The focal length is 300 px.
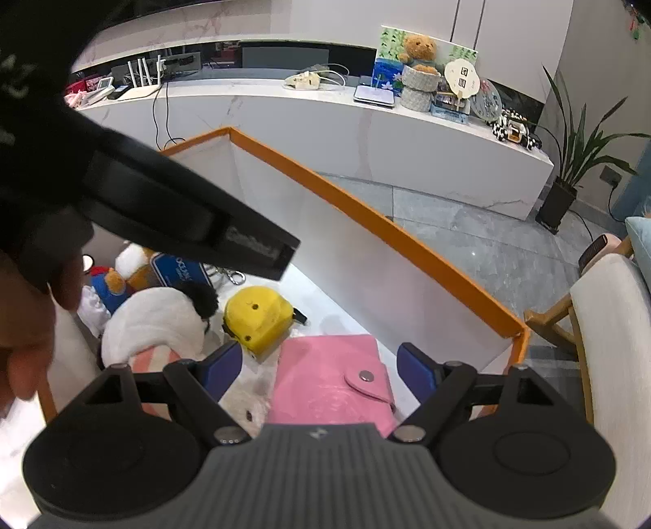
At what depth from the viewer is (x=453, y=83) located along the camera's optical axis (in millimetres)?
894

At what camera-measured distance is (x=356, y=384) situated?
176mm

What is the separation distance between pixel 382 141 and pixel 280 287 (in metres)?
0.903

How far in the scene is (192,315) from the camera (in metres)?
0.198

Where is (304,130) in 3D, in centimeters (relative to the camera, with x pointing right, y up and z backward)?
(-6.0, 51.5, -101.9)

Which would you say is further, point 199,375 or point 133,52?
point 133,52

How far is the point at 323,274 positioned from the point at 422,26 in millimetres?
1154

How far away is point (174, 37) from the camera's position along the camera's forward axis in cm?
95.0

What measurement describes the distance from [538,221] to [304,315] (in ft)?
4.437

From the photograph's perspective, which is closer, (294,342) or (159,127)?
(294,342)

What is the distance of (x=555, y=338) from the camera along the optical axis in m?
0.645

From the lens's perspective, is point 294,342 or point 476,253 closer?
point 294,342

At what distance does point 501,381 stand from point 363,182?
1.123 m

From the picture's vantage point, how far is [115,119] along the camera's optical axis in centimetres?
103.2

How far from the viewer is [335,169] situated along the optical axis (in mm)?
1122

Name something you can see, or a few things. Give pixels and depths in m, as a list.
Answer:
- snap button (366,376): 0.185 m
- orange-rimmed cardboard box (366,212): 0.187 m
- yellow plastic tape measure (257,315): 0.236 m
- white fluffy plush toy (158,322): 0.172 m

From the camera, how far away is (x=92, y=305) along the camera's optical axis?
195 millimetres

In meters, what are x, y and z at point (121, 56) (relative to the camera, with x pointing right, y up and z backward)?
(-1.023, 1.110, -1.006)
